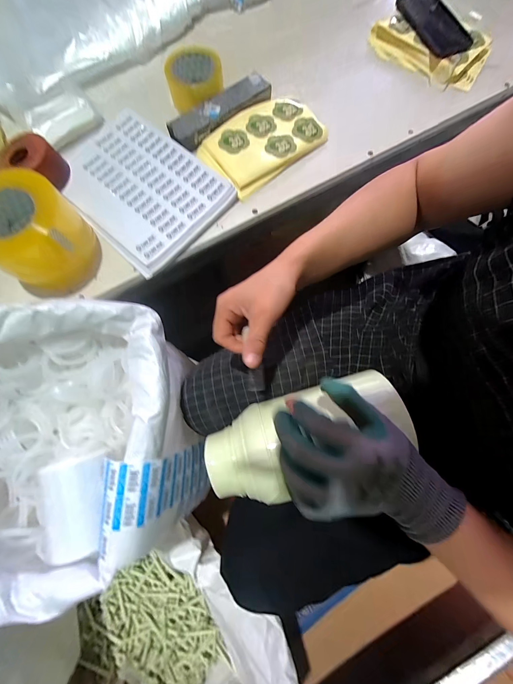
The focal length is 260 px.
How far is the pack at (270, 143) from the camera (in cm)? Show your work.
Opposite edges: (218, 172), (309, 108)
True size: about 20.1 cm
Apparent size = sqrt((309 - 218)^2 + (172 - 108)^2) = 111 px
Distance = focal length * true size / apparent size = 260 * 20.1 / 111 = 47.1 cm
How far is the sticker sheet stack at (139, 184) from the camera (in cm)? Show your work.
Opposite edges: (92, 135), (197, 239)
True size: about 25.4 cm
Apparent size = sqrt((197 - 92)^2 + (239 - 135)^2) = 148 px
Distance = focal length * true size / apparent size = 260 * 25.4 / 148 = 44.6 cm
